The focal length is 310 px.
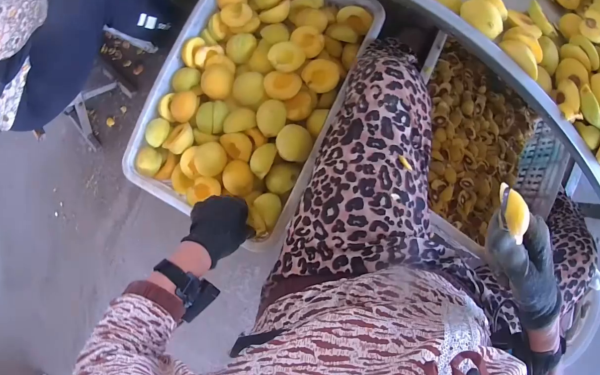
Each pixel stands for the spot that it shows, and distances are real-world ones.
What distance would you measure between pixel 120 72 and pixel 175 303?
84.5 centimetres

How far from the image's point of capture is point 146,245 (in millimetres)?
796

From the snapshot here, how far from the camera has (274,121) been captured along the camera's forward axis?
0.509 meters

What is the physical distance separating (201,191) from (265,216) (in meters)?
0.135

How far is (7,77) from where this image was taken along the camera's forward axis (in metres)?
0.392

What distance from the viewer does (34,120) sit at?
541mm

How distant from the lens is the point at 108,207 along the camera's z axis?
0.839 meters

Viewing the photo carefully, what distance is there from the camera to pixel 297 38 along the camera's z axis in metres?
0.508

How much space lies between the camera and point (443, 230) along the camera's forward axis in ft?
1.585

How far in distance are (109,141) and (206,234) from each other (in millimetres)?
682

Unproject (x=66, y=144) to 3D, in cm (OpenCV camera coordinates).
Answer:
(-83.2, -17.8, 86.1)

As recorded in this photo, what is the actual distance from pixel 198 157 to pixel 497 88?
71.5 cm

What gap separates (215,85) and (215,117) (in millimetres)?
63

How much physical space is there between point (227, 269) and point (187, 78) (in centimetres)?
51.7

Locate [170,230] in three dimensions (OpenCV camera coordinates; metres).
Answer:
(-0.359, 0.117, 0.791)

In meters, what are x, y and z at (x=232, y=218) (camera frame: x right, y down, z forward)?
(-0.097, 0.045, 0.433)

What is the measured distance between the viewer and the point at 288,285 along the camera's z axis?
37.6cm

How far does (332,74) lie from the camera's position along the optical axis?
50.5 centimetres
